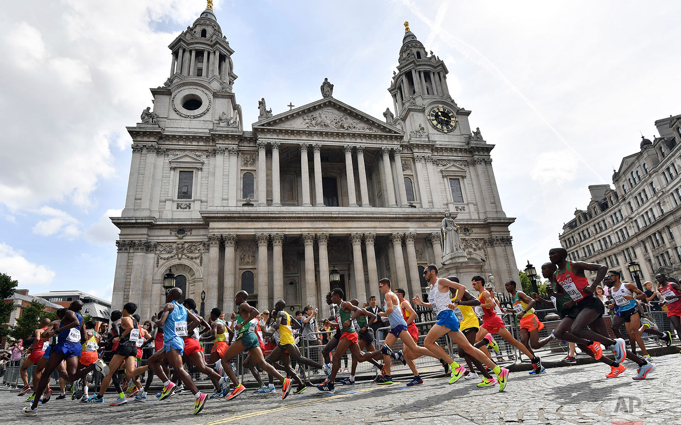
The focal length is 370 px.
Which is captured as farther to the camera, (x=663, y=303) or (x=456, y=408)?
(x=663, y=303)

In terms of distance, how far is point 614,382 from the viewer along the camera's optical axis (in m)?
5.06

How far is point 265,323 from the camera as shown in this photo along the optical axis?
381 inches

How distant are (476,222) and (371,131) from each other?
12.3 metres

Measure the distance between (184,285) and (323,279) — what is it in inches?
407

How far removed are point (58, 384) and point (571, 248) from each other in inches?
2961

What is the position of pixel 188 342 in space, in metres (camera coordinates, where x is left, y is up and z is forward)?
(2.72, -2.32, 6.62)

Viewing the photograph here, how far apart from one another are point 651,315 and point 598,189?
6174 cm

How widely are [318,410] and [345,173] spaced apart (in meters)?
30.1

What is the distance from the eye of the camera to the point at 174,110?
106 feet

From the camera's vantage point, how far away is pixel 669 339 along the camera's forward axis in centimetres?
888

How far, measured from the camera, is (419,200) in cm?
3244

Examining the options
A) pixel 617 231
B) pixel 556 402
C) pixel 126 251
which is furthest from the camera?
pixel 617 231

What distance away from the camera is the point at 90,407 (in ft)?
24.4

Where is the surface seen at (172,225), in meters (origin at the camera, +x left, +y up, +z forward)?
(12.63, -1.01, 27.72)

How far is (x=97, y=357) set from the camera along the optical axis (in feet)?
29.3

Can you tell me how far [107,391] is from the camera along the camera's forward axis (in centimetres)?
1100

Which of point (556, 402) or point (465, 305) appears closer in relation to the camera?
point (556, 402)

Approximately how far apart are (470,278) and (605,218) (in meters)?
52.4

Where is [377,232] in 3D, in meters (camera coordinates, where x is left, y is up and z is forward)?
(-2.80, -1.48, 27.58)

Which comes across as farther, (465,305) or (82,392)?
(82,392)

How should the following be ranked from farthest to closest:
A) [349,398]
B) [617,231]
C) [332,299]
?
[617,231] → [332,299] → [349,398]

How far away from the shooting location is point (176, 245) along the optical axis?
27422mm
